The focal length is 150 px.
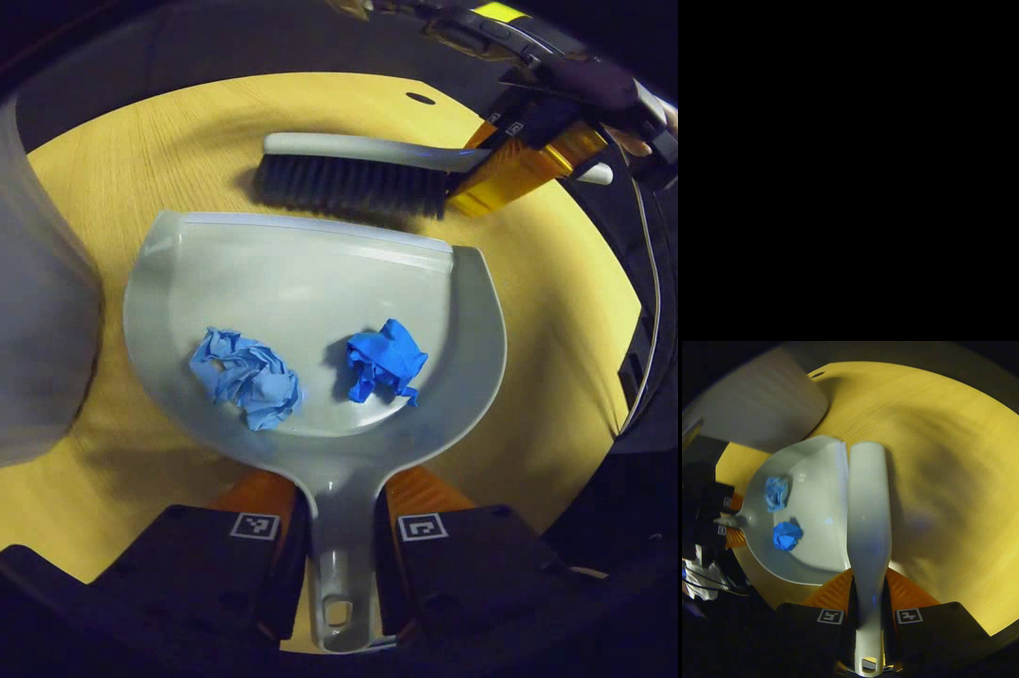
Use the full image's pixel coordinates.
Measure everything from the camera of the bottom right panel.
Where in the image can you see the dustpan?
(818, 482)

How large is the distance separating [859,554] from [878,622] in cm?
6.5

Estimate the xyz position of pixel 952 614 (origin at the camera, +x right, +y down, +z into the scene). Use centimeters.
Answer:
(5.3, 6.5, 4.7)

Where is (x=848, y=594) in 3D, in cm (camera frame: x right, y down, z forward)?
(-0.3, 6.7, 8.9)

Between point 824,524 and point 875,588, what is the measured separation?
126 mm

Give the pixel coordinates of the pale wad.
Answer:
(776,493)

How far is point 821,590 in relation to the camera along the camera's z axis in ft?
0.310

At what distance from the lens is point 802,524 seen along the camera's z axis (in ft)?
0.700

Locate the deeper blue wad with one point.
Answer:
(787, 536)

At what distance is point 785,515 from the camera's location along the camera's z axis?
0.227 meters

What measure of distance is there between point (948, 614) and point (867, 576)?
0.066m

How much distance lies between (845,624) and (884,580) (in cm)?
5.9

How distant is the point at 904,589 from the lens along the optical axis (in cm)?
8.9

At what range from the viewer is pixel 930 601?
70 millimetres

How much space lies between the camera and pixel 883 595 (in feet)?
0.302

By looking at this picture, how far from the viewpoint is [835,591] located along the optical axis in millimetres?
93

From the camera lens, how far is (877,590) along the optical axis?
0.309ft
